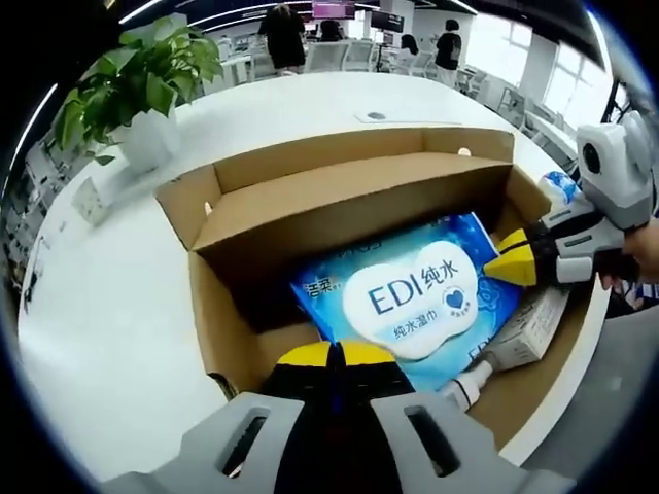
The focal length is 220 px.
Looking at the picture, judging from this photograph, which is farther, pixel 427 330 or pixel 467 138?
pixel 467 138

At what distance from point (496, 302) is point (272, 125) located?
442mm

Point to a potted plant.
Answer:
[144,72]

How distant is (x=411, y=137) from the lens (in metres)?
0.277

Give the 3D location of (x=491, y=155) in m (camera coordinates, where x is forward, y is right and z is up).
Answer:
(0.190, 0.180, 0.103)

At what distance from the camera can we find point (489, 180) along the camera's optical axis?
6.63 inches

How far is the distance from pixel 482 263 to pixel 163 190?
22.3cm

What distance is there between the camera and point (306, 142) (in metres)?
0.232

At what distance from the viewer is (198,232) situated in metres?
0.115

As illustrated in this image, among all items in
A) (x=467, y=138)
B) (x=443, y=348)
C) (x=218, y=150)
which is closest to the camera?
(x=443, y=348)

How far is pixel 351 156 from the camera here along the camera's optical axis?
26.0cm

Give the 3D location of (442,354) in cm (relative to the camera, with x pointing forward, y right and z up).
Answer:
(11.5, 6.8, -7.1)

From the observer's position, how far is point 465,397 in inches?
3.93

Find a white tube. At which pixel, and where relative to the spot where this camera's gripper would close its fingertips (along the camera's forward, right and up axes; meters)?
(467, 386), offset (-0.021, 0.091, -0.046)

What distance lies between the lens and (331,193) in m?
0.133

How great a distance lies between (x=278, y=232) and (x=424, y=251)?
0.336ft

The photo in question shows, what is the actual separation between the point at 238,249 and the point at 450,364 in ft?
0.492

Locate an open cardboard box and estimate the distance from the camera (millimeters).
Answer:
[221, 329], 90 millimeters

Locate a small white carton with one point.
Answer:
(535, 329)

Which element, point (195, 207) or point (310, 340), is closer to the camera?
point (195, 207)

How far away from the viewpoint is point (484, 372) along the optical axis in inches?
4.33
